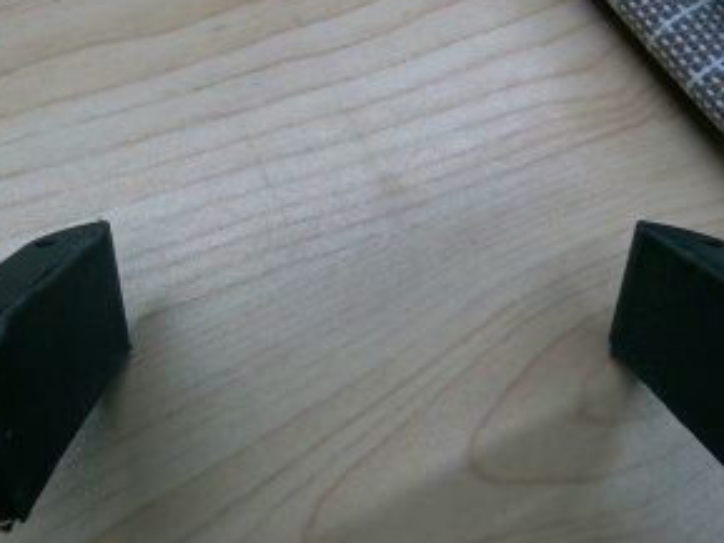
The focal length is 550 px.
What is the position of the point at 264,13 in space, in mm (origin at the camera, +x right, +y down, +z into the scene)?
(-23, -61, 128)

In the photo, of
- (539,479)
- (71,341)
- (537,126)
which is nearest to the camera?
(71,341)

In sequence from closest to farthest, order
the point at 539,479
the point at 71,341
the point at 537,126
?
the point at 71,341 < the point at 539,479 < the point at 537,126

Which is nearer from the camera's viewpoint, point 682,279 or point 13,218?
point 682,279

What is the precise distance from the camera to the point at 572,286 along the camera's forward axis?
10.6cm

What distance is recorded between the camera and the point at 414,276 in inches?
4.12

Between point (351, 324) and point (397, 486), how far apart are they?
0.095 feet

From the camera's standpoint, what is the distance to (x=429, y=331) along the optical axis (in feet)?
0.331

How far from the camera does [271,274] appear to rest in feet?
0.338

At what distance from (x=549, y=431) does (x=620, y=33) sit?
9.7 cm

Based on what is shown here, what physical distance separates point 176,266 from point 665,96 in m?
0.114

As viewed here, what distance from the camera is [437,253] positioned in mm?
107

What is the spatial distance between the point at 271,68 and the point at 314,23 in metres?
0.017

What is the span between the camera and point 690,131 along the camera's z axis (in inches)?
4.83

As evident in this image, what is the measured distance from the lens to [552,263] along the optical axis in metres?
0.108

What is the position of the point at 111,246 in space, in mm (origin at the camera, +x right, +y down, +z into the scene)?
(-38, -4, 80)

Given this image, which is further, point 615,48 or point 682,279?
point 615,48

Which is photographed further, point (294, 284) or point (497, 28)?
point (497, 28)

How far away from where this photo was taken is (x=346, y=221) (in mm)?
108

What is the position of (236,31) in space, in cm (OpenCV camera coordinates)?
(-2.9, -5.6, 12.5)

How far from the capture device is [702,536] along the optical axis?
0.091 metres

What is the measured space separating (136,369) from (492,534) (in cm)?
6.6

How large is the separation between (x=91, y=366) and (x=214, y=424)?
25mm
